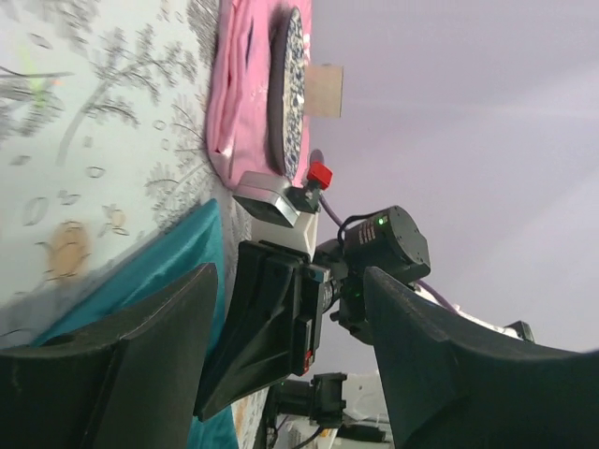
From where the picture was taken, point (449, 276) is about 85.0 cm away.
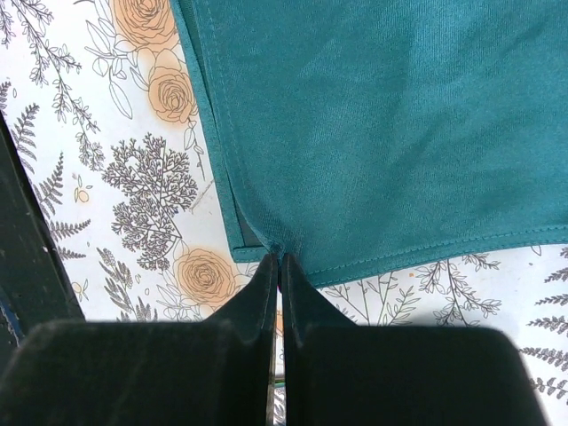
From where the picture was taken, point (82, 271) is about 23.6 cm away.
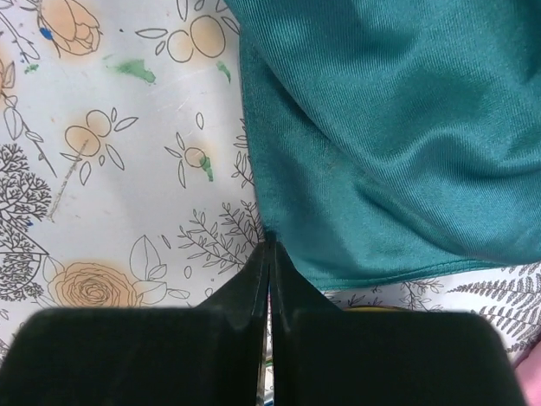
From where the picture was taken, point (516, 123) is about 9.9 cm away.
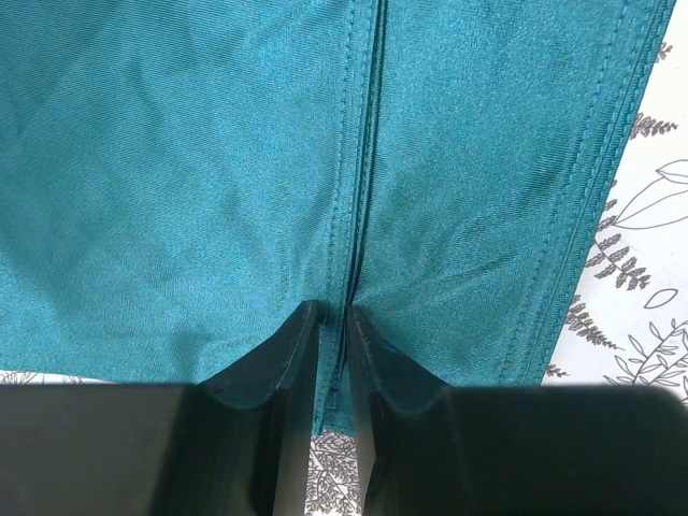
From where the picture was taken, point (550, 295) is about 13.1 cm away.
